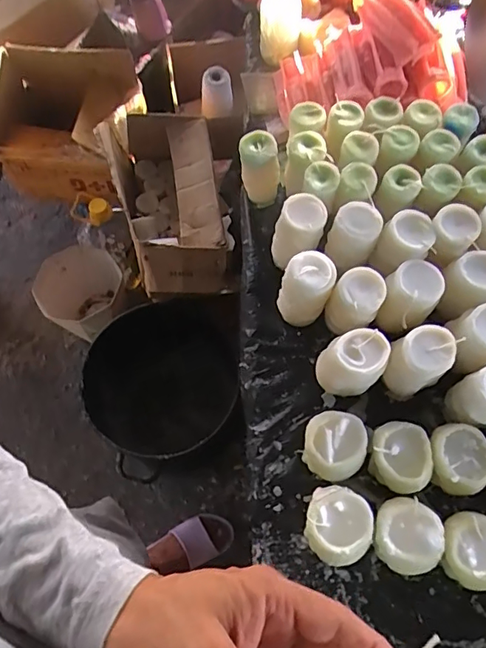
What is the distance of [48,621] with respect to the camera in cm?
25.2

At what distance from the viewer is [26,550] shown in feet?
0.877

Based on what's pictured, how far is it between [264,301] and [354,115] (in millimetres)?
301

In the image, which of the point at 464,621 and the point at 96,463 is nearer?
the point at 464,621

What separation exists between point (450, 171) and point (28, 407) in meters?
1.143

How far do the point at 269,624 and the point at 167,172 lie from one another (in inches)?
44.38

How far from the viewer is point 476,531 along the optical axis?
537 mm

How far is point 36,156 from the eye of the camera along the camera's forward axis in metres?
1.215

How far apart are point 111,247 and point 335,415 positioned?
2.849 feet

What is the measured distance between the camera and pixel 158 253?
3.325 ft

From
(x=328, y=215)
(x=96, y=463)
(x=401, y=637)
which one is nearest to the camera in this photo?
(x=401, y=637)

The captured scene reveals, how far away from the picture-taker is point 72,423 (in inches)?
51.29

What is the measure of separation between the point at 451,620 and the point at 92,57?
4.589 ft

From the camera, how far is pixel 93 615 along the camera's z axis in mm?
243

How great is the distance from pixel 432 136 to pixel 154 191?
2.368 feet

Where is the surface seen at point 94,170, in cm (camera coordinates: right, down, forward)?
(-37.4, -38.7, 124.3)

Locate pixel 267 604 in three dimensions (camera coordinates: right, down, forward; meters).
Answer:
(0.012, 0.140, 0.246)

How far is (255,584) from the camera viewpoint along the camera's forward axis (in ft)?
0.816

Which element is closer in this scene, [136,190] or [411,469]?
[411,469]

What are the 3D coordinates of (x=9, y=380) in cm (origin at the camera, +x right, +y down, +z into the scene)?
(-61.6, 14.9, 130.3)

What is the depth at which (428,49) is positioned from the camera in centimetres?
75.6

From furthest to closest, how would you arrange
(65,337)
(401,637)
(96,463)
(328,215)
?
1. (65,337)
2. (96,463)
3. (328,215)
4. (401,637)

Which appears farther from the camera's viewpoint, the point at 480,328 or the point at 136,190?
the point at 136,190
